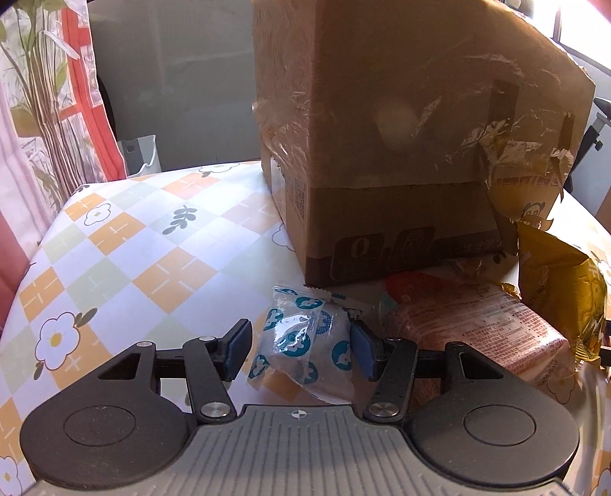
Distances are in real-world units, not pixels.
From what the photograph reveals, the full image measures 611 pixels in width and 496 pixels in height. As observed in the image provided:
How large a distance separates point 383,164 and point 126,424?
0.152 meters

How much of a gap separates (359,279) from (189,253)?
0.146 m

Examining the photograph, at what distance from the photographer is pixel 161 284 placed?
214 millimetres

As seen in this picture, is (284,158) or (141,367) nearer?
(141,367)

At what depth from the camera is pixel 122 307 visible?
7.70 inches

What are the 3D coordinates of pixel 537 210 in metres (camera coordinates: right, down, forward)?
(0.242, -0.050, 0.211)

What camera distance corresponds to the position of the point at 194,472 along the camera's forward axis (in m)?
0.040

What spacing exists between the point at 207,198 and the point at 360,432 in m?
0.290

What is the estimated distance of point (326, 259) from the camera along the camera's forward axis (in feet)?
0.614

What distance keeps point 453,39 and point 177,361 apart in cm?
18.4

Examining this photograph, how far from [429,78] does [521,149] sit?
0.107 meters

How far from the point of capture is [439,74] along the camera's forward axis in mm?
106

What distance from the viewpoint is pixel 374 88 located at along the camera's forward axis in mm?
110

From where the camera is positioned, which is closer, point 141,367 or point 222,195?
point 141,367

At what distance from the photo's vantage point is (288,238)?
25.4cm

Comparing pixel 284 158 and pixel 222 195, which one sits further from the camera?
pixel 222 195

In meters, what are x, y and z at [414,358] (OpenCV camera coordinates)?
(0.038, 0.033, 0.085)

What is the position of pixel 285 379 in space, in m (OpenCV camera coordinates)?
(-0.008, 0.074, 0.166)

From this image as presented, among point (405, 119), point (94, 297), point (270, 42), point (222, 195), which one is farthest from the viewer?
point (222, 195)

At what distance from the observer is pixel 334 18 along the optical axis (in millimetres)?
85

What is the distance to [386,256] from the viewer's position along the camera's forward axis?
0.655 feet

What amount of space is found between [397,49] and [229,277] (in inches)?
7.61

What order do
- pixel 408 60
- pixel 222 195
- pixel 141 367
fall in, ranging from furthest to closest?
pixel 222 195, pixel 408 60, pixel 141 367
